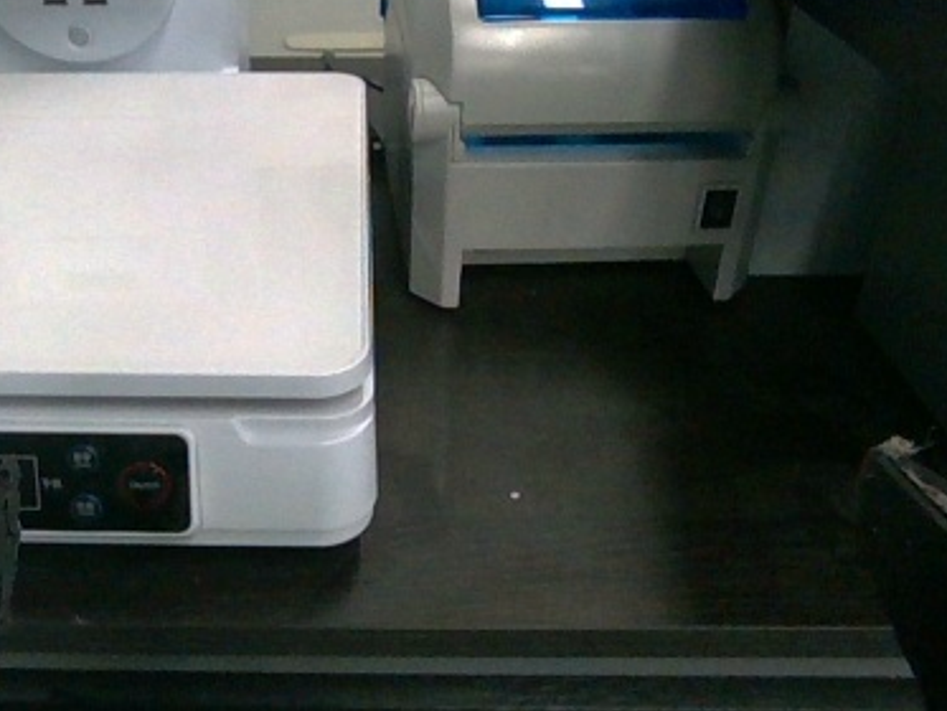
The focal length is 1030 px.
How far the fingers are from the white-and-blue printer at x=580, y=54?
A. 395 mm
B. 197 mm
A. 395 mm
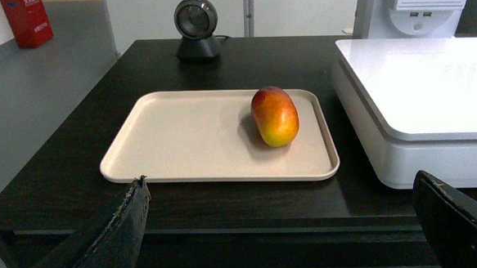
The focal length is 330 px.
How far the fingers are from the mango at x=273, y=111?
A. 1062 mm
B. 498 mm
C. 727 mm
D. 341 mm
D. 341 mm
